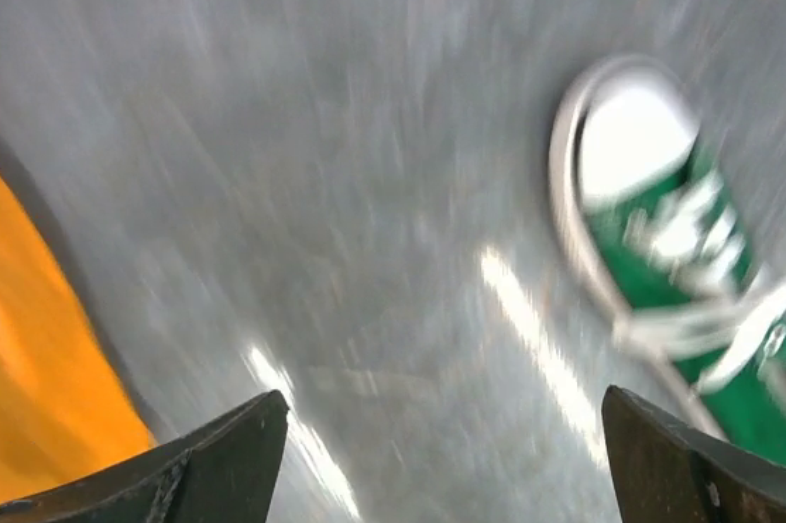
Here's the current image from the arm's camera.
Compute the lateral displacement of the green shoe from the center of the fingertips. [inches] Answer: 4.2 right
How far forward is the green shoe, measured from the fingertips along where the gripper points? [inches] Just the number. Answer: 5.3
